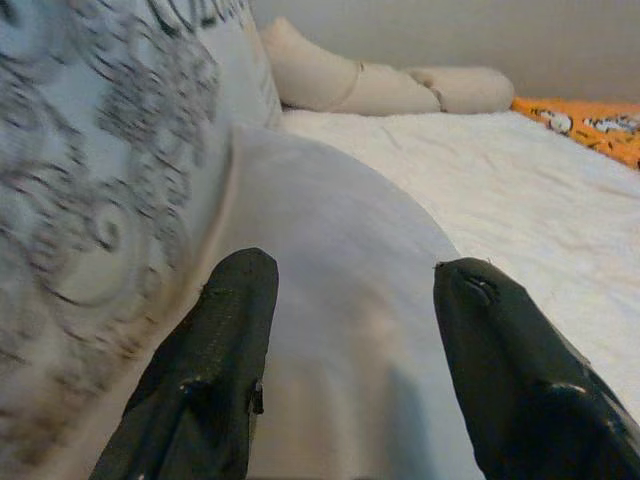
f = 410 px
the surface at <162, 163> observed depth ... 0.181 m
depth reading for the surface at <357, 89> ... 0.983 m
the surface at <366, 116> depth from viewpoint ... 0.982 m
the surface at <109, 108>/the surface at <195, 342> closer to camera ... the surface at <195, 342>
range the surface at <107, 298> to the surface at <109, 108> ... 0.068 m
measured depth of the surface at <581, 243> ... 0.573 m
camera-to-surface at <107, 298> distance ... 0.132 m
